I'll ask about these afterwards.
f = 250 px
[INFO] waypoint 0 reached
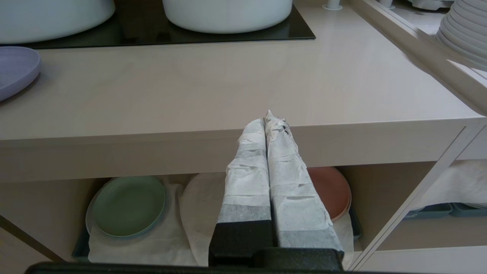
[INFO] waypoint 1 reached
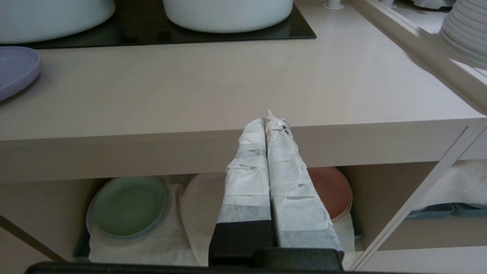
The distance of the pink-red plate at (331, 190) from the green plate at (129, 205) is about 57 centimeters.
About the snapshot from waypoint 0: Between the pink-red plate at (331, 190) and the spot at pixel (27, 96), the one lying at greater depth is the pink-red plate at (331, 190).
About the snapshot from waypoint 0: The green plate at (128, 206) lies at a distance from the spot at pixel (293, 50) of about 61 centimeters.
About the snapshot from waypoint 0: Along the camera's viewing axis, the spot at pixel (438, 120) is 32 centimeters out.
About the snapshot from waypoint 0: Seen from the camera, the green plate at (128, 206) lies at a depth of 70 centimeters.
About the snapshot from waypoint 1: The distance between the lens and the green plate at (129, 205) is 70 centimeters.
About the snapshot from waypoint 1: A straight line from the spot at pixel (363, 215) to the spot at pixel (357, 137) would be 40 centimeters long.
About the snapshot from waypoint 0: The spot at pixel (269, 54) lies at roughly 45 centimeters from the camera.
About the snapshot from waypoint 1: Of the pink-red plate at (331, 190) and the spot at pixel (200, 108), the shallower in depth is the spot at pixel (200, 108).
